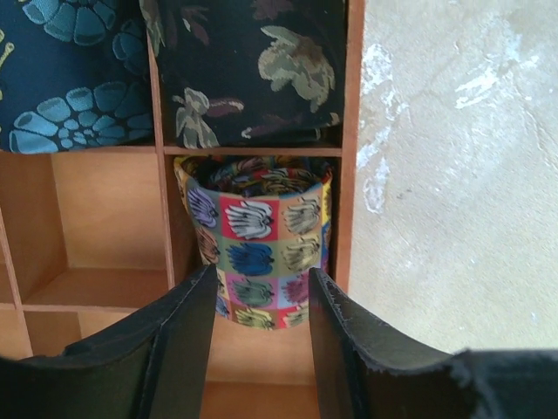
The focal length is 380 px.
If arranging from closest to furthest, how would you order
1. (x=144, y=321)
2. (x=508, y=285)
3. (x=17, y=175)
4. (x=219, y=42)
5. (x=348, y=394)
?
(x=348, y=394), (x=144, y=321), (x=219, y=42), (x=17, y=175), (x=508, y=285)

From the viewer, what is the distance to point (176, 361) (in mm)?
89

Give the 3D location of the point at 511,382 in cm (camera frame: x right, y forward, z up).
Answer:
(2.0, 3.1, -1.5)

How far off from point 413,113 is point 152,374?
0.619ft

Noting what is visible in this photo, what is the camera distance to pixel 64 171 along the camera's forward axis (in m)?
0.222

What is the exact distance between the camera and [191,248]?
20.9cm

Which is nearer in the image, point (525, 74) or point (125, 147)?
point (125, 147)

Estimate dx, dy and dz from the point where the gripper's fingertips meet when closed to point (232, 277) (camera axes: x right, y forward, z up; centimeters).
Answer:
(-1.4, 1.8, -0.5)

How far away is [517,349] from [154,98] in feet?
0.885

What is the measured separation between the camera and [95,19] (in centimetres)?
14.0

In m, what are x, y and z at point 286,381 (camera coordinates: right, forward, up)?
(0.005, 0.258, -0.119)

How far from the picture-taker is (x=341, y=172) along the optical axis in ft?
0.558

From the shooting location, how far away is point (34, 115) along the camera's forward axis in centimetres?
14.2

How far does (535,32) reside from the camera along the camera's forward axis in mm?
193

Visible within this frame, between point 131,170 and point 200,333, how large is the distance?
13.7 centimetres

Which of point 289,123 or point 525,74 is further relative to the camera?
point 525,74

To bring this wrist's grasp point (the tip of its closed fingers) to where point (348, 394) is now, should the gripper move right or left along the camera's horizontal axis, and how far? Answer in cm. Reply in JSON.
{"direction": "right", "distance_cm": 1.9}

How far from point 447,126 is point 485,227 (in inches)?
2.62

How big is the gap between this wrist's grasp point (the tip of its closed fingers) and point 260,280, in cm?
1.7

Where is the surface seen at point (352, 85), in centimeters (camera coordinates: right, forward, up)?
(3.1, 15.9, 5.3)

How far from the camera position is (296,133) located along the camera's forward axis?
0.460 ft

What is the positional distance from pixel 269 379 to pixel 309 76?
208 millimetres

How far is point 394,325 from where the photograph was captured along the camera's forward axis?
0.247 meters

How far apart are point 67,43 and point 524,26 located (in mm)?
215

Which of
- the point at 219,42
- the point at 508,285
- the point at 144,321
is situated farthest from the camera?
the point at 508,285

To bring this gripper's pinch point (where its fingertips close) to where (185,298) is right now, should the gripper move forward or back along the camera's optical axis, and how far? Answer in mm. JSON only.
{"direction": "back", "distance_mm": 45}

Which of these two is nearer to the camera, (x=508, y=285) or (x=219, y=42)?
(x=219, y=42)
